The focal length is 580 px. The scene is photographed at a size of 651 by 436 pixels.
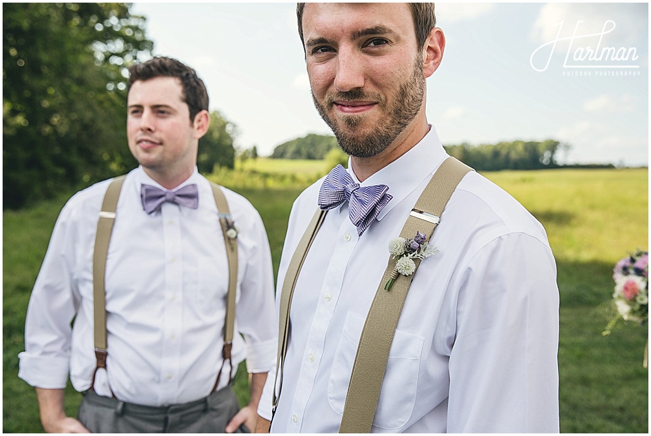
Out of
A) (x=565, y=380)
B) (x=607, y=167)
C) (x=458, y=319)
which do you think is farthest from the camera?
(x=607, y=167)

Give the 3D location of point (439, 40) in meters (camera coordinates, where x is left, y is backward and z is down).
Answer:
(-0.31, -1.55, -0.48)

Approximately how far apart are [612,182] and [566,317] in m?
2.28

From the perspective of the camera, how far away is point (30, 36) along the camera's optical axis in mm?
9797

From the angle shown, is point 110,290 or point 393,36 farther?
point 110,290

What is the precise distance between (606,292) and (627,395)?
2.69m

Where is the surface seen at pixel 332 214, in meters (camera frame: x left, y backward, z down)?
(-0.02, -1.79, -0.01)

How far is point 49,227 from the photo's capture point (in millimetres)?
9531

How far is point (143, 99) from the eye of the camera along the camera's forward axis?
279 cm

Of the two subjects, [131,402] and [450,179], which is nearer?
[450,179]

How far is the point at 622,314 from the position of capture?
330 centimetres

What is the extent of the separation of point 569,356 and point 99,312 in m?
5.12

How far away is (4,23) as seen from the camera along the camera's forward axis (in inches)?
356

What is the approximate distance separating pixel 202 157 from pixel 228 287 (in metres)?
6.27

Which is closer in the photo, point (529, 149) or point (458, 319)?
point (458, 319)

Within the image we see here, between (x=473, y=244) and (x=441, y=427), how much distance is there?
0.45 metres

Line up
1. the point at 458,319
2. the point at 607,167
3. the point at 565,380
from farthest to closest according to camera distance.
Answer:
the point at 607,167 → the point at 565,380 → the point at 458,319

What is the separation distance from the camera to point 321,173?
28.0ft

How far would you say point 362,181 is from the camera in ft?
5.60

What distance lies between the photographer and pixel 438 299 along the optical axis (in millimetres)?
1331

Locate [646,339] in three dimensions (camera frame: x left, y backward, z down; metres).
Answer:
(-3.40, -6.10, 1.29)

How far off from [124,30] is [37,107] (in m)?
4.44

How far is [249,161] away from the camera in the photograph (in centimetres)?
831
